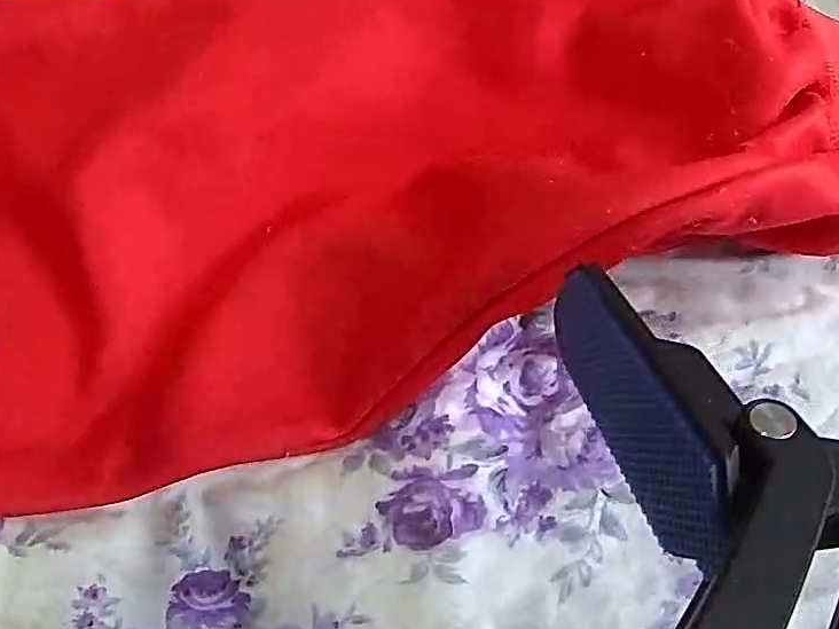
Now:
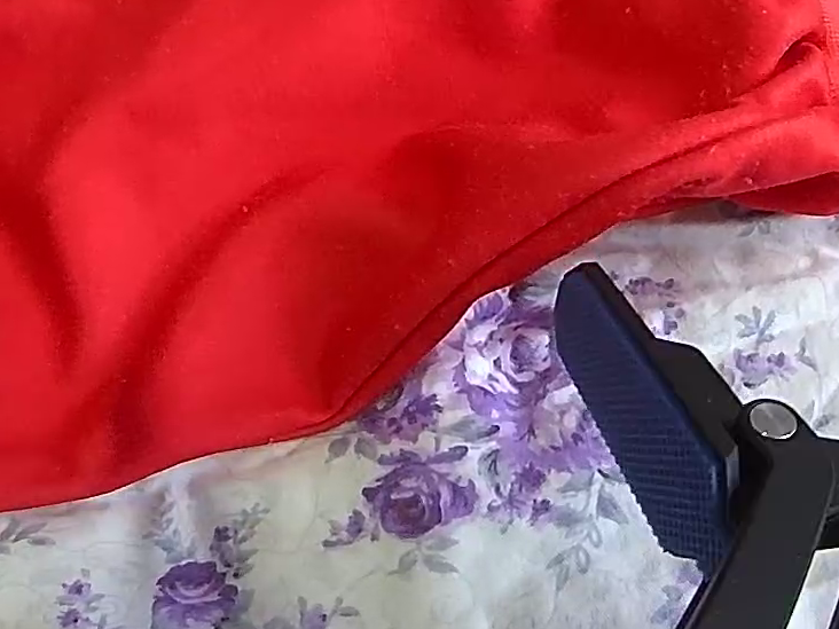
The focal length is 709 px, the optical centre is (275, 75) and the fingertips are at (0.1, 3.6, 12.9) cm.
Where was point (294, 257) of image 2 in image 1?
[313, 278]
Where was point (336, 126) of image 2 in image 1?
[356, 154]
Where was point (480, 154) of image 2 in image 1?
[496, 186]
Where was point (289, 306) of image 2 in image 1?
[307, 325]
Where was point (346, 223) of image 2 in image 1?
[364, 248]
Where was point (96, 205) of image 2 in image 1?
[121, 220]
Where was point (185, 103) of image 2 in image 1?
[209, 124]
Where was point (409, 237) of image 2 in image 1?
[426, 264]
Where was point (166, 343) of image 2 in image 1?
[186, 356]
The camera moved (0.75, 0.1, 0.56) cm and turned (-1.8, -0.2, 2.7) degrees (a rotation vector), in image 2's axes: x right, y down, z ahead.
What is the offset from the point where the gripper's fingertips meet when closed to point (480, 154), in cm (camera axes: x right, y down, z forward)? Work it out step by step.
Match in image 1: (496, 186)
Lens distortion: too large to triangulate
Estimated depth ≈ 13.8 cm
Right of the camera = (x - centre x) * depth / focal length = (480 - 275) * 13.8 / 709 = 4.0 cm
Down from the camera = (y - centre y) * depth / focal length = (154 - 75) * 13.8 / 709 = 1.5 cm
From the fingertips = (right, down, depth) - fingertips = (4.0, 1.5, 13.8) - (0.1, 3.6, 12.9) = (3.9, -2.1, 0.9) cm
Would the fingertips close on that exact spot? maybe
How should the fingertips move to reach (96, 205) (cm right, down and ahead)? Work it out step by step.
Match in image 1: (121, 220)
Lens distortion: small
With the camera's turn undone = (121, 220) rotated by (1.8, 0.2, -2.7) degrees = (131, 204)
Disparity in x = 131 - 96 = 35 px
Pixels from centre = 131 - 275 = -144 px
Depth = (focal length * move right - pixels from centre * move ahead) / disparity = (709 * 0.75 - (-144) * 0.56) / 35 = (531.75 - (-80.64)) / 35 = 612.39 / 35 = 17.5 cm
Right of the camera ≈ -4.6 cm
Down from the camera ≈ 3.3 cm
From the fingertips = (right, down, depth) - fingertips = (-4.6, 3.3, 17.5) - (0.1, 3.6, 12.9) = (-4.7, -0.3, 4.6) cm
Would the fingertips close on that exact spot? no
